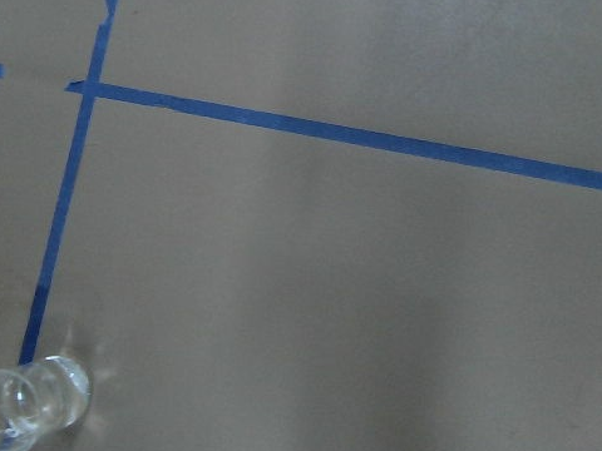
Prompt: At what distance from the camera does the spot at <134, 74> appear? Round it.
Response: ~39cm

Prompt: I'm wondering how far the spot at <134, 74> is from the spot at <429, 233>. Round it.
Response: ~22cm

Prompt: Please determine how far apart the spot at <238, 326> and the spot at <319, 129> are. Round it.
Response: ~13cm

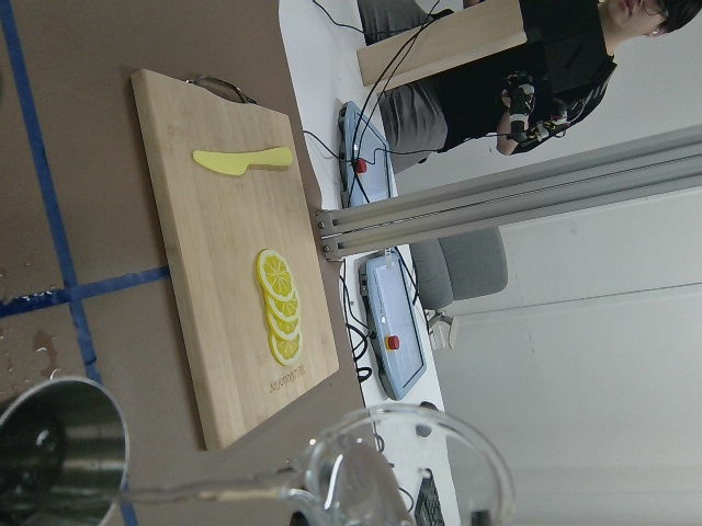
Prompt: At what distance from the camera does the spot at <138, 244> appear? Round it.
Response: ~41cm

Prompt: I'm wondering how far the spot at <615, 377> is from the spot at <138, 244>. Round it.
Response: ~248cm

Prompt: Please determine how far apart the spot at <550, 171> and the spot at <204, 148> are. Round it.
Response: ~37cm

